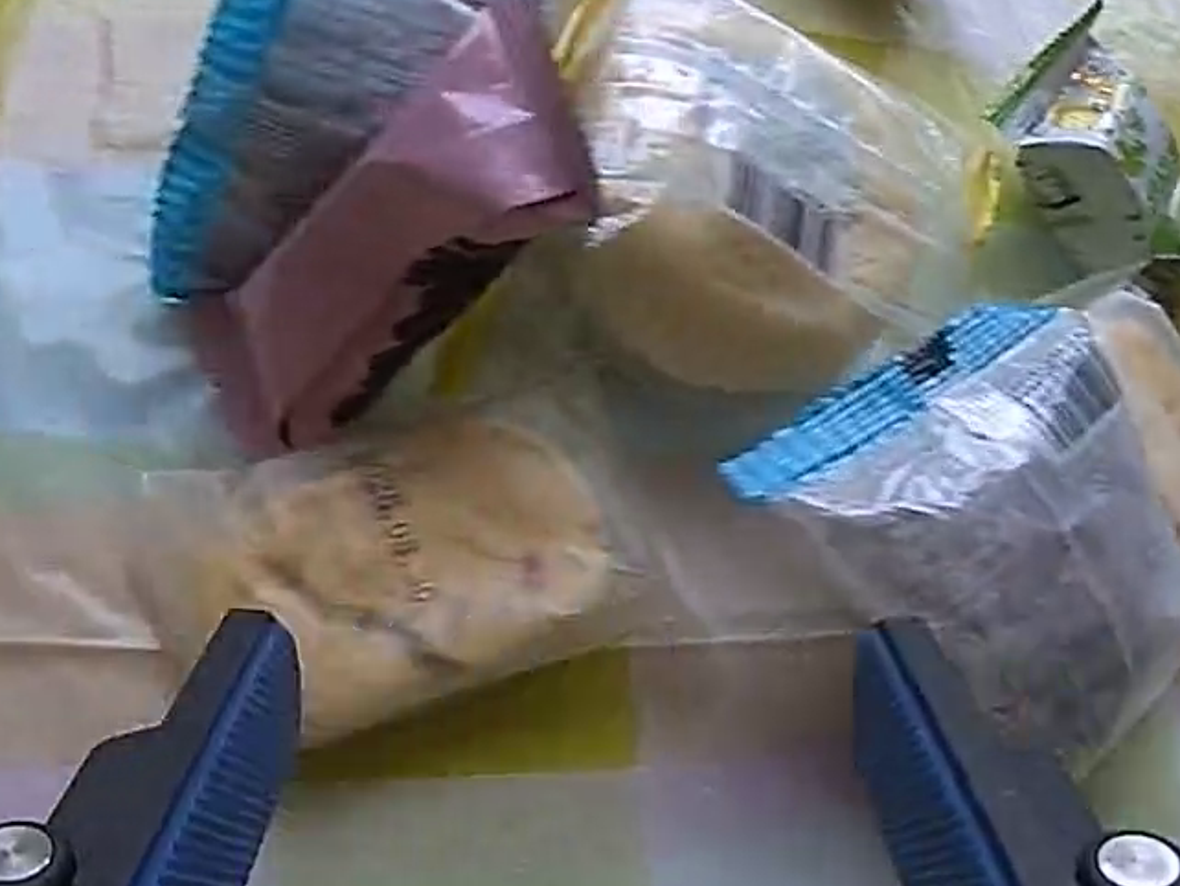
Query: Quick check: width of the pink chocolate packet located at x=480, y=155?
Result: Roughly 27 mm.
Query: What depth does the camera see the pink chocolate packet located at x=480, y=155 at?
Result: I'd say 152 mm.
